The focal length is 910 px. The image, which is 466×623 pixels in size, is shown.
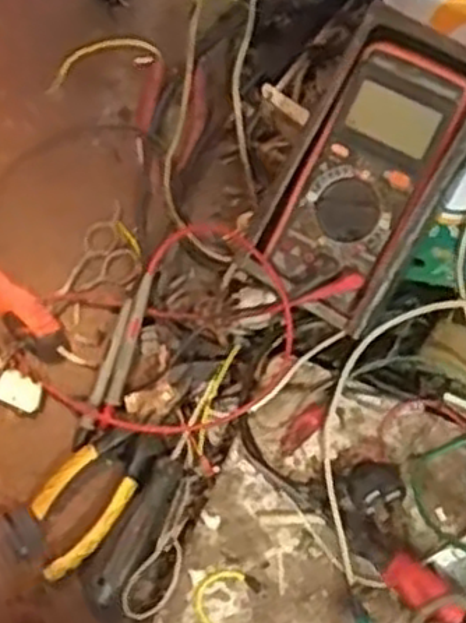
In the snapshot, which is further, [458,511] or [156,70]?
[156,70]

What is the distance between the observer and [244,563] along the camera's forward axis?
0.62 m

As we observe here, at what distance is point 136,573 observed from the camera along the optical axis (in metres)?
0.63

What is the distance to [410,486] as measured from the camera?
62.6 cm

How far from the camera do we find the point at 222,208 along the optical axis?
71.9 centimetres

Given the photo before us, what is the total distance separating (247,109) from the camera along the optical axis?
726mm

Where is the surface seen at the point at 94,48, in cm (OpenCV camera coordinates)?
(-11.6, -22.0, 75.7)

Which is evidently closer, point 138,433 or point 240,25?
point 138,433

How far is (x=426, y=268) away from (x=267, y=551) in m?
0.22

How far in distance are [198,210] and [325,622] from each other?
1.029ft

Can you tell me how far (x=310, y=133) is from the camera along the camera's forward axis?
628mm

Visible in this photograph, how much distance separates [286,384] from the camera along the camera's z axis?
0.65 m

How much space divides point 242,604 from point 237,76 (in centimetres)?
38.8

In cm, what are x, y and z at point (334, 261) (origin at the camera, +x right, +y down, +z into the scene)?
(7.1, -3.5, 63.6)

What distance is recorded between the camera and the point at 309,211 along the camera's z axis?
0.64m

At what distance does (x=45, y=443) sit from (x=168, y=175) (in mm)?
214

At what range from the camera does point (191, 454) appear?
656 mm

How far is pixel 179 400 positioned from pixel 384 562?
0.590 ft

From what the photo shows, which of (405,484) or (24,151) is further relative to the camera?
(24,151)

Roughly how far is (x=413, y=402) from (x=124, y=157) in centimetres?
29.5

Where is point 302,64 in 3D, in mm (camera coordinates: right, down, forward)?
(54, -194, 705)
